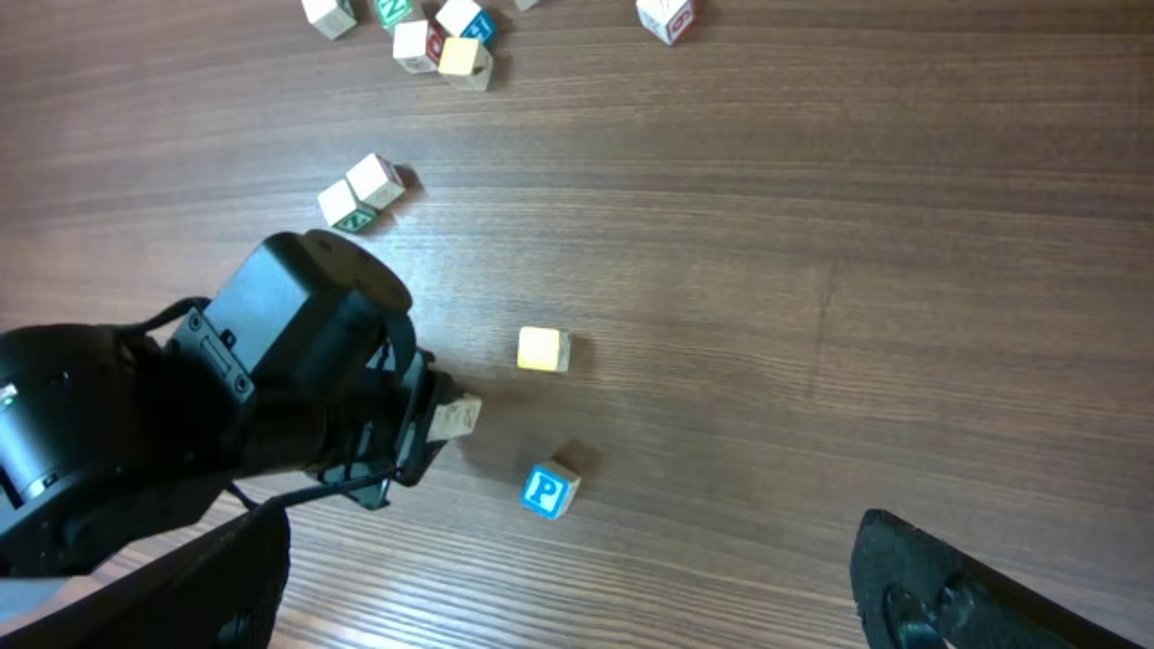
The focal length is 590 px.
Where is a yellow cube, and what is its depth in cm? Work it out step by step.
Pixel: (543, 348)
Edge pixels: (520, 348), (568, 348)
Apparent size = 568 - 520 = 48 px
Actual size ≈ 3.6 cm
Distance = focal length × actual size / apparent size = 590 × 3.6 / 48 = 44.2 cm
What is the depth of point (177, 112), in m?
0.596
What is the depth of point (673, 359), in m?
0.426
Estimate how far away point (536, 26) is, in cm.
48.3
